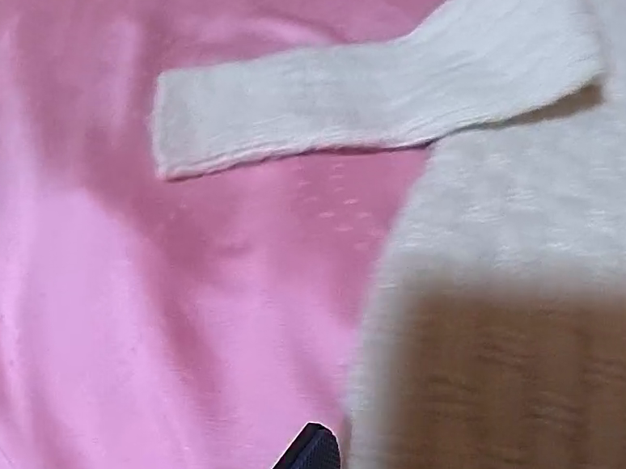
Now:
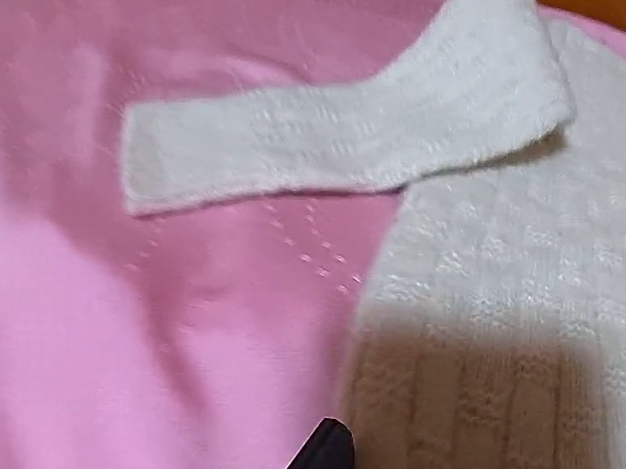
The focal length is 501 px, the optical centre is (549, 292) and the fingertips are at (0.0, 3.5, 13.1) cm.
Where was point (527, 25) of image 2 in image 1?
out of view
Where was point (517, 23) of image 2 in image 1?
out of view
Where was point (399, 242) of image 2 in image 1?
[425, 194]
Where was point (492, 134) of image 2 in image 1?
[524, 89]
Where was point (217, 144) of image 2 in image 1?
[247, 106]
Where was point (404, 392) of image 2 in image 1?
[423, 333]
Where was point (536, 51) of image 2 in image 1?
[569, 5]
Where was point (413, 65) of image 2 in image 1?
[446, 21]
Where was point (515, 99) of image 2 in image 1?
[548, 53]
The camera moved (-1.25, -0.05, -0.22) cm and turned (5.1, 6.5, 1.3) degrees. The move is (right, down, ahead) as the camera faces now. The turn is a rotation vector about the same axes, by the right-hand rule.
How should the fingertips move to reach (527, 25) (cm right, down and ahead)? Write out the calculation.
Same point in image 1: out of view, so can't triangulate
Depth by eye ≈ 26.9 cm
Right of the camera ≈ -1.3 cm
Down from the camera ≈ -16.0 cm
From the fingertips = (right, down, depth) − fingertips = (-1.3, -16.0, 26.9) − (0.0, 3.5, 13.1) = (-1.3, -19.5, 13.8) cm
Would closing now pinch that exact spot? no
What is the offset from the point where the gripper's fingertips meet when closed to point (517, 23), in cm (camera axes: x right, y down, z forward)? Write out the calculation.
Same point in image 1: out of view, so can't triangulate
Depth by eye ≈ 26.7 cm
Right of the camera ≈ -1.9 cm
Down from the camera ≈ -16.0 cm
From the fingertips = (right, down, depth) − fingertips = (-1.9, -16.0, 26.7) − (0.0, 3.5, 13.1) = (-1.9, -19.5, 13.6) cm
Would closing now pinch that exact spot? no
